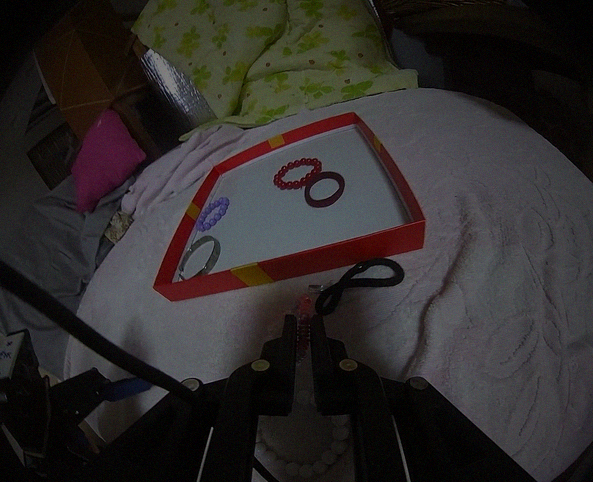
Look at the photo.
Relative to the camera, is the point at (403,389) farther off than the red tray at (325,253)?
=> no
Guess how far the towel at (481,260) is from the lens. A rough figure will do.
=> 128 millimeters
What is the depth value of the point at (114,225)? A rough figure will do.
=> 554 millimeters
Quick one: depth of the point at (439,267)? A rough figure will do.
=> 143 millimeters
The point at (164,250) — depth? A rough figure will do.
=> 327 millimeters
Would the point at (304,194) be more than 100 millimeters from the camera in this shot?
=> yes
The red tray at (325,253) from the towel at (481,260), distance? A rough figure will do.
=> 119 millimeters
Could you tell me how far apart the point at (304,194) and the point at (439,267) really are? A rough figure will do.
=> 155 millimeters
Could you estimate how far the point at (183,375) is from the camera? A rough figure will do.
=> 168 millimeters
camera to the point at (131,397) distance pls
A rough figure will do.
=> 170 millimeters
